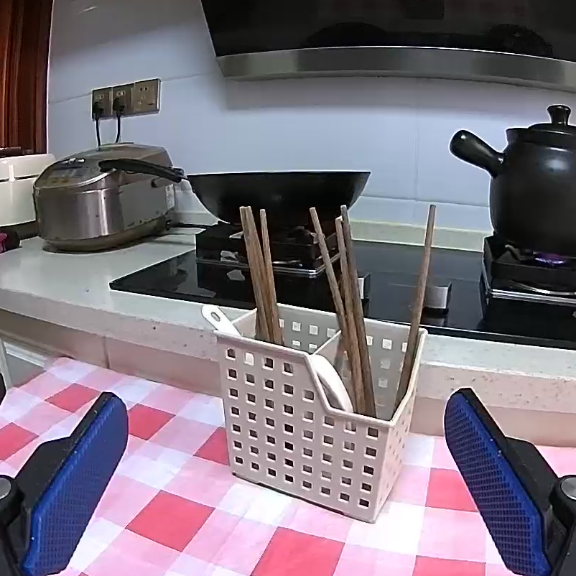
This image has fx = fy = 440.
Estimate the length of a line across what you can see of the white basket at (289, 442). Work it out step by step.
Real size: about 16.1 cm
Edges: (294, 495), (325, 312)
Apparent size = sqrt((325 - 294)^2 + (495 - 312)^2) = 186 px
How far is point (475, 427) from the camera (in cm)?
10.1
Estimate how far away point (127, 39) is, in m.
1.085
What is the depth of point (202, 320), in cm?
50.3
